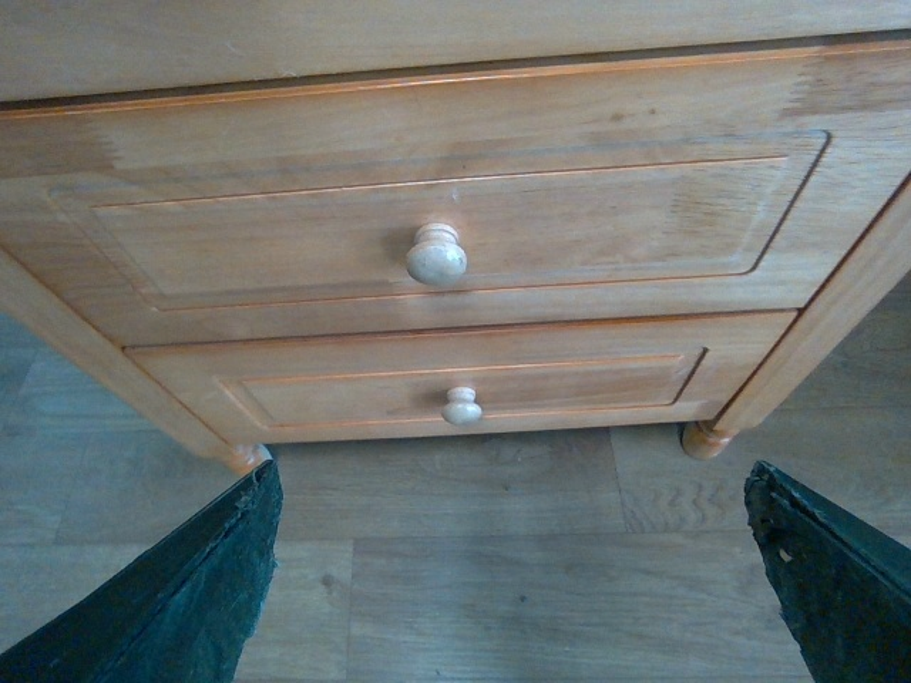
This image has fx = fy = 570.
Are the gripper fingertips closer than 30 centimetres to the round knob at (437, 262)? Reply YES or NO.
YES

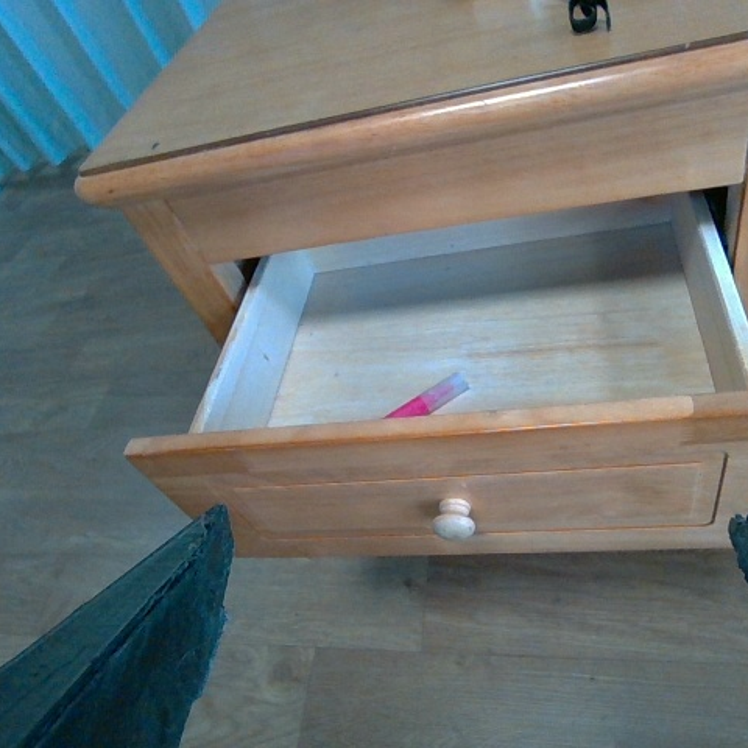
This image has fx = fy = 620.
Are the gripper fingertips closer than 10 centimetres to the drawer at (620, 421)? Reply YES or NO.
NO

